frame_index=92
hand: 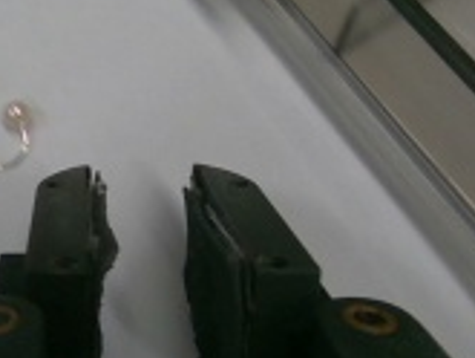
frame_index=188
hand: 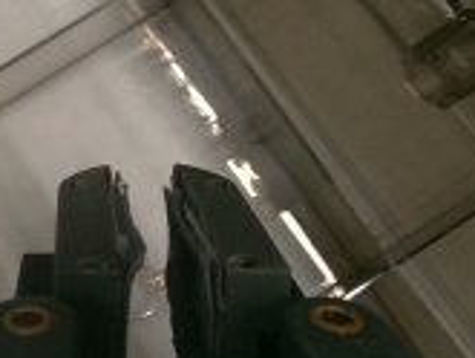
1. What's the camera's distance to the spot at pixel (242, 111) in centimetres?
14.5cm from the camera.
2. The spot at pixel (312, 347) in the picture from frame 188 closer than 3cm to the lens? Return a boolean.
false
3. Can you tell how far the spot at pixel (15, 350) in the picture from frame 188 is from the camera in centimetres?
The camera is 6.0cm from the spot at pixel (15, 350) in the picture from frame 188.
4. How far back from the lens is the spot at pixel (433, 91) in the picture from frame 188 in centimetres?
9.3cm, roughly.
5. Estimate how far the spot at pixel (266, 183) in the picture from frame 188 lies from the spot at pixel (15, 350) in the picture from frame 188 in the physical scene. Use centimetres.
It comes to 8.8cm.
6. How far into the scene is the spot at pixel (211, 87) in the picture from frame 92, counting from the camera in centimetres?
Close to 13.1cm.
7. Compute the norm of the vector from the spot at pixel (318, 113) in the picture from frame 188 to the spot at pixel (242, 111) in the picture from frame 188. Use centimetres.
Roughly 1.6cm in a straight line.
